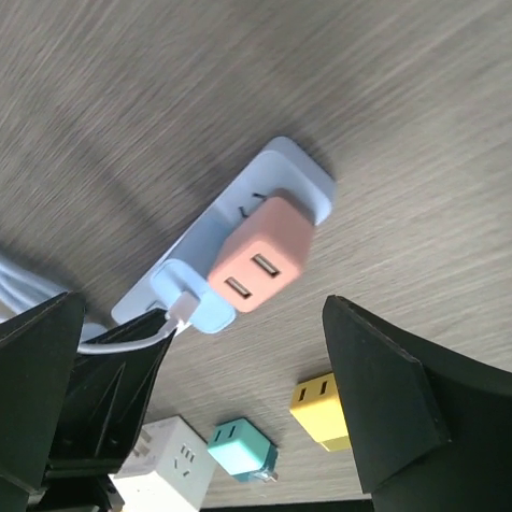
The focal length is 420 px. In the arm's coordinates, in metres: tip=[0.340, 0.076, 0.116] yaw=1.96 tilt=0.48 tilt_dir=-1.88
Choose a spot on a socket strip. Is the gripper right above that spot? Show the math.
Socket strip: pixel (282, 167)
Where the gripper would land: (230, 258)
Offset right in the image ≈ 0.008 m
Offset up in the image ≈ 0.026 m
Image right, in the arm's axes = (cos(yaw), sin(yaw)) = (cos(1.96), sin(1.96)) = (-0.379, 0.925)
Image up, in the arm's axes = (-sin(yaw), cos(yaw)) = (-0.925, -0.379)
Move = offset right * image right + offset up * image up = 0.008 * (-0.379, 0.925) + 0.026 * (-0.925, -0.379) = (-0.027, -0.002) m
Goal = tip + move = (0.340, 0.076) + (-0.027, -0.002) = (0.313, 0.074) m
Distance to move = sqrt((-0.027)^2 + (-0.002)^2) = 0.027 m
Lined up (within 0.02 m)? 0.027 >= 0.02, so no
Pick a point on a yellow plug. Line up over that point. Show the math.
Yellow plug: pixel (315, 403)
Where the gripper would land: (230, 258)
Offset right in the image ≈ 0.045 m
Offset up in the image ≈ -0.134 m
Image right, in the arm's axes = (cos(yaw), sin(yaw)) = (cos(1.96), sin(1.96)) = (-0.379, 0.925)
Image up, in the arm's axes = (-sin(yaw), cos(yaw)) = (-0.925, -0.379)
Move = offset right * image right + offset up * image up = 0.045 * (-0.379, 0.925) + (-0.134) * (-0.925, -0.379) = (0.107, 0.092) m
Goal = tip + move = (0.340, 0.076) + (0.107, 0.092) = (0.447, 0.168) m
Distance to move = sqrt(0.107^2 + 0.092^2) = 0.141 m
Lined up before the move (within 0.02 m)? 0.141 >= 0.02, so no
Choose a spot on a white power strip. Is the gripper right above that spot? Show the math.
White power strip: pixel (167, 473)
Where the gripper would land: (230, 258)
Offset right in the image ≈ -0.057 m
Offset up in the image ≈ -0.247 m
Image right, in the arm's axes = (cos(yaw), sin(yaw)) = (cos(1.96), sin(1.96)) = (-0.379, 0.925)
Image up, in the arm's axes = (-sin(yaw), cos(yaw)) = (-0.925, -0.379)
Move = offset right * image right + offset up * image up = -0.057 * (-0.379, 0.925) + (-0.247) * (-0.925, -0.379) = (0.250, 0.041) m
Goal = tip + move = (0.340, 0.076) + (0.250, 0.041) = (0.590, 0.117) m
Distance to move = sqrt(0.250^2 + 0.041^2) = 0.253 m
Lined up (within 0.02 m)? 0.253 >= 0.02, so no
